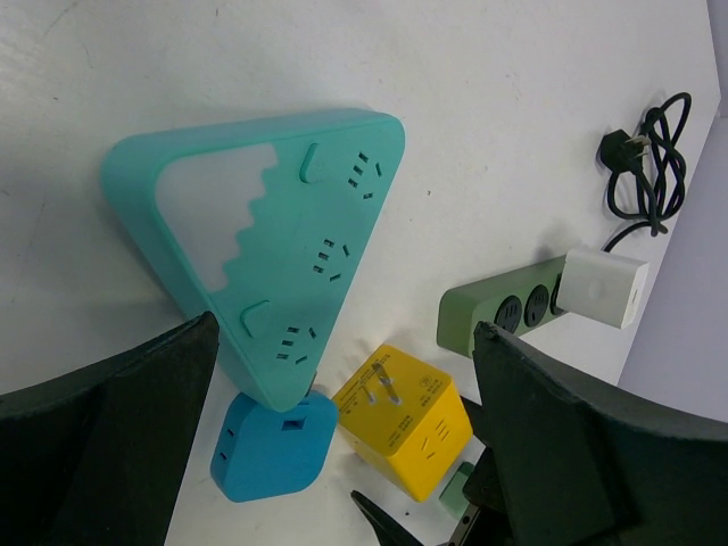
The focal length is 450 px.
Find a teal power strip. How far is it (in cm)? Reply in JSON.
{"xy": [251, 216], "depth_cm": 16.1}
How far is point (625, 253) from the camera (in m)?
0.576
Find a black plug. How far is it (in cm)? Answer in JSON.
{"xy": [622, 150], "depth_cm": 43.1}
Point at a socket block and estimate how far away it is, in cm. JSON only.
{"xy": [516, 300], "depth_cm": 34.1}
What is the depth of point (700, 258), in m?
0.747
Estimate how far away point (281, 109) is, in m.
0.206
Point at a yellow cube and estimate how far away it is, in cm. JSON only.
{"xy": [403, 418], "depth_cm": 25.1}
